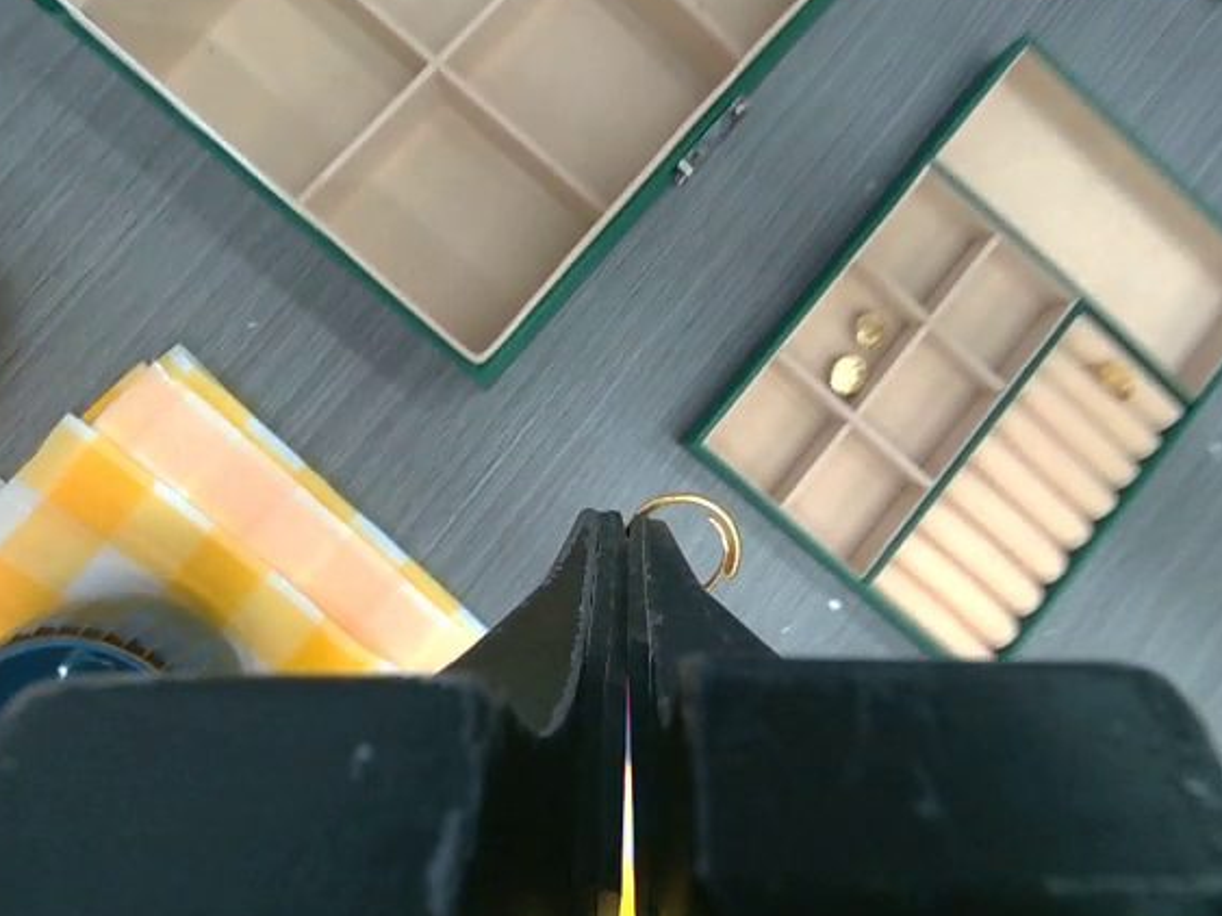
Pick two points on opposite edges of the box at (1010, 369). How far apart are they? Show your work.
Physical size ≈ 15.5 cm
Endpoints: (851, 242), (1143, 475)
Size in the image = sqrt((1143 - 851)^2 + (475 - 242)^2) = 374 px
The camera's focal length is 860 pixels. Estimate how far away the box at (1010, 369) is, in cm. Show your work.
Depth = focal length * physical size / size in the image = 860 * 15.5 / 374 = 35.6 cm
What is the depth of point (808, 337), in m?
0.344
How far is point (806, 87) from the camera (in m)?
0.349
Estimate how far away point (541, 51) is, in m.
0.331
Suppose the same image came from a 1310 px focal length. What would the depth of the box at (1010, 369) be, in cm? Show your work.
Depth = focal length * physical size / size in the image = 1310 * 15.5 / 374 = 54.3 cm
